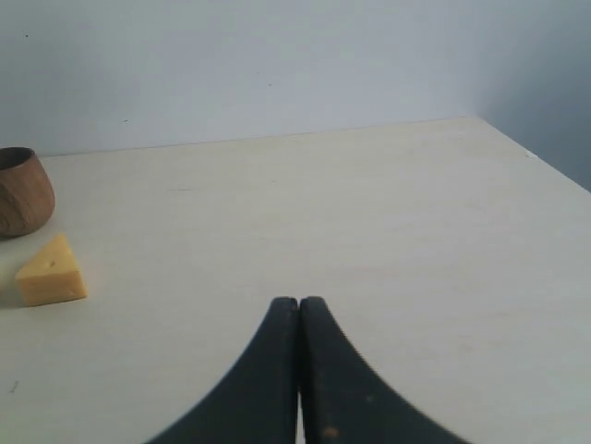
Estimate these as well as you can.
Question: I'd like to know the distance between the spot at (111, 15) and the spot at (444, 215).
A) 99.9 cm B) 47.3 cm C) 68.8 cm D) 145.1 cm
Answer: B) 47.3 cm

Question: How far is the spot at (146, 289) from the spot at (272, 270)?
A) 11.3 cm B) 17.0 cm
Answer: A) 11.3 cm

Question: Compared to the spot at (146, 289), how much farther from the lens is the spot at (372, 214)?
A) 9.5 cm B) 4.9 cm
Answer: A) 9.5 cm

Question: Distance between the spot at (529, 388) and the spot at (207, 345) please
A) 12.9 cm B) 39.6 cm C) 22.6 cm D) 7.4 cm
Answer: C) 22.6 cm

Question: Please report the distance between the lens and the spot at (111, 15).
A) 57.9 cm B) 37.1 cm
Answer: A) 57.9 cm

Question: Judging by depth only, is the spot at (207, 345) nearer to the viewer than the spot at (444, 215)?
A) No B) Yes
Answer: B) Yes

Question: Need depth of the spot at (529, 388) from the camera.
A) 14.3 cm B) 30.5 cm C) 3.2 cm D) 6.7 cm
Answer: B) 30.5 cm

